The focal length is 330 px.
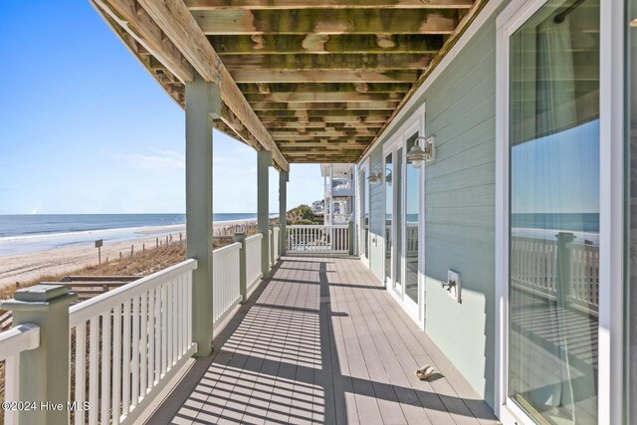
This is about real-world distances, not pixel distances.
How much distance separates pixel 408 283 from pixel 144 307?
9.79 ft

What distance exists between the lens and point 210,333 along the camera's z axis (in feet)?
9.61

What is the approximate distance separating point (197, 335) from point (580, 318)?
265cm

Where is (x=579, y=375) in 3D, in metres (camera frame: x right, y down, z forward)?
(1.07, 0.67, 1.37)

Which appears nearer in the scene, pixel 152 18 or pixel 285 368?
pixel 152 18

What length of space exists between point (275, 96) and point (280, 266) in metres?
4.39

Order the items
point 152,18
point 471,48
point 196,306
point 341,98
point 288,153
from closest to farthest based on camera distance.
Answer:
point 152,18 → point 471,48 → point 196,306 → point 341,98 → point 288,153

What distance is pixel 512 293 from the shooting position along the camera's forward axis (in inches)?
74.5

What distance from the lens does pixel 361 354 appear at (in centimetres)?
287

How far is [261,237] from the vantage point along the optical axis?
5.91 metres

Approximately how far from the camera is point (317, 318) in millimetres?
3852

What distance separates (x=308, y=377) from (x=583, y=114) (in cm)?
230

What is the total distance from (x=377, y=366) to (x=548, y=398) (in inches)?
50.6

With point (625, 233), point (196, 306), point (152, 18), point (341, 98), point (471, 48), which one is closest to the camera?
point (625, 233)

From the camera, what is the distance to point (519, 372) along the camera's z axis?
1.84m

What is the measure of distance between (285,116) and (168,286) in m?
3.11

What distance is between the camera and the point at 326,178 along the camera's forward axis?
17.9m

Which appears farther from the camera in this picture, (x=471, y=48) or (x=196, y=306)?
(x=196, y=306)

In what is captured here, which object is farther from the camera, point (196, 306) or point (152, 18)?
point (196, 306)

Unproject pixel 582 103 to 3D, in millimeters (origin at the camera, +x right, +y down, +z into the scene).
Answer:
(1087, -450, 1373)

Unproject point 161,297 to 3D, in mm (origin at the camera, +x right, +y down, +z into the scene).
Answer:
(-1088, 587, 2316)

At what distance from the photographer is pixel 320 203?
39.2 metres

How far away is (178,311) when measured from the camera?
2578 mm
